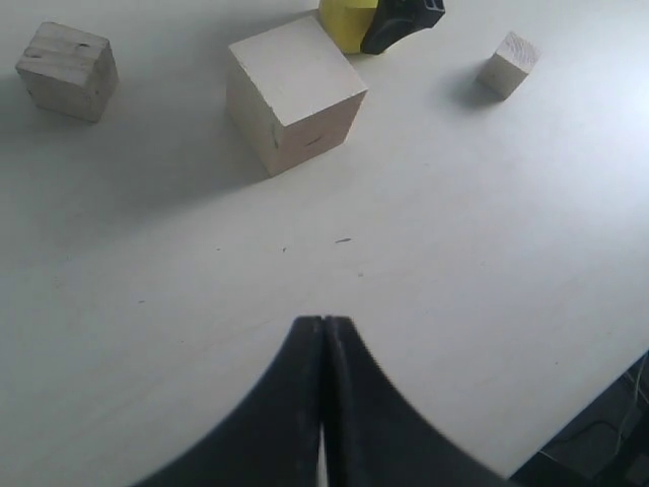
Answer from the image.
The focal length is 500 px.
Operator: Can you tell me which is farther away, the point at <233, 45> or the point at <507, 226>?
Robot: The point at <507, 226>
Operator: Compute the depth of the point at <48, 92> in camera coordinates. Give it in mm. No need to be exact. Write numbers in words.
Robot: Three hundred eighty-eight millimetres
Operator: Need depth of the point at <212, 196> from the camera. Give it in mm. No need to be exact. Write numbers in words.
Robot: Four hundred thirteen millimetres
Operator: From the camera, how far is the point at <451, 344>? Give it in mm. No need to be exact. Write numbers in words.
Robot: Four hundred four millimetres
